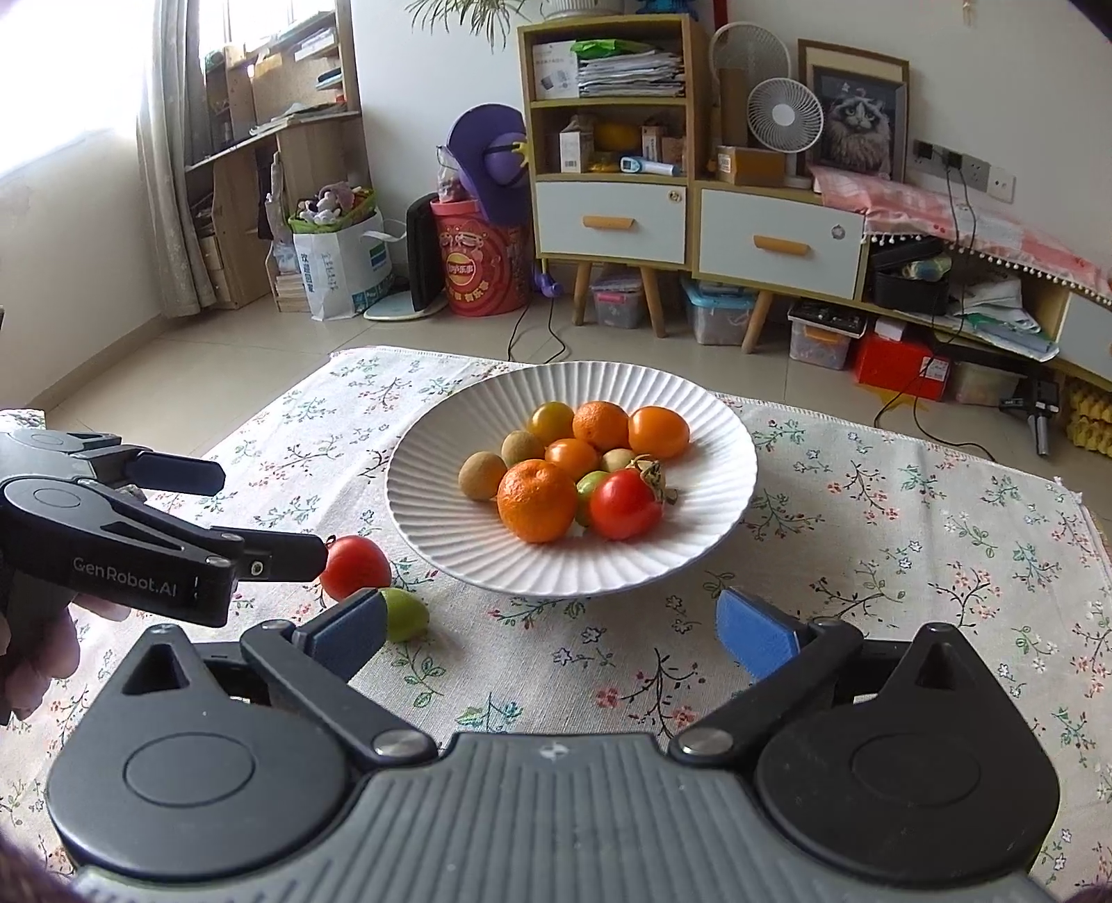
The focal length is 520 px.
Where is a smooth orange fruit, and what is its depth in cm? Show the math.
Pixel: (538, 499)
Endpoints: (500, 483), (572, 519)
Size in pixels = sqrt((572 - 500)**2 + (519 - 483)**2) = 80 px
Physical size ~ 4.1 cm
Depth = focal length * physical size / size in pixels = 520 * 4.1 / 80 = 26.6 cm
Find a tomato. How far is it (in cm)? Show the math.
Pixel: (627, 509)
Endpoints: (594, 530), (649, 486)
Size in pixels = sqrt((649 - 594)**2 + (530 - 486)**2) = 70 px
Physical size ~ 3.5 cm
Depth = focal length * physical size / size in pixels = 520 * 3.5 / 70 = 26.0 cm
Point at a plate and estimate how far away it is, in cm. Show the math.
Pixel: (457, 534)
Endpoints: (385, 493), (756, 465)
Size in pixels = sqrt((756 - 385)**2 + (493 - 465)**2) = 372 px
Physical size ~ 20.1 cm
Depth = focal length * physical size / size in pixels = 520 * 20.1 / 372 = 28.1 cm
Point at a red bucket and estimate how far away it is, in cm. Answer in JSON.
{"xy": [488, 261], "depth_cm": 132.6}
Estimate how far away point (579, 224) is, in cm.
110.8
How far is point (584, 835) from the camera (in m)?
0.042
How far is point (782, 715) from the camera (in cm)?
6.0
